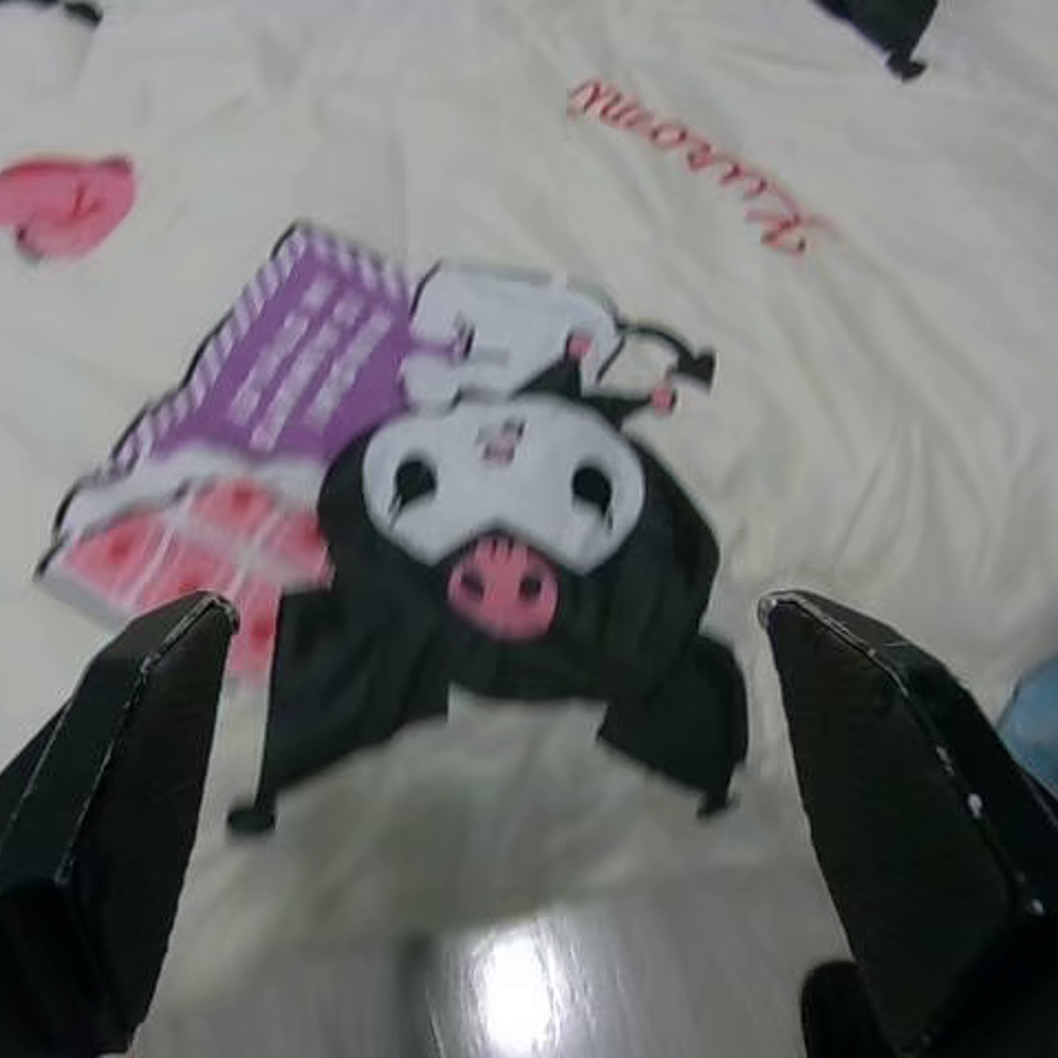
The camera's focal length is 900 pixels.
> Compute the depth of the pink snout near (501, 589) in camera coordinates. Measure in mm. A rough figure will do.
Relative to the camera, the pink snout near (501, 589) sits at a depth of 321 mm.
> Could you tell me whether the pink snout near (501, 589) would fit into a gap 20 mm wide? True or false?
false
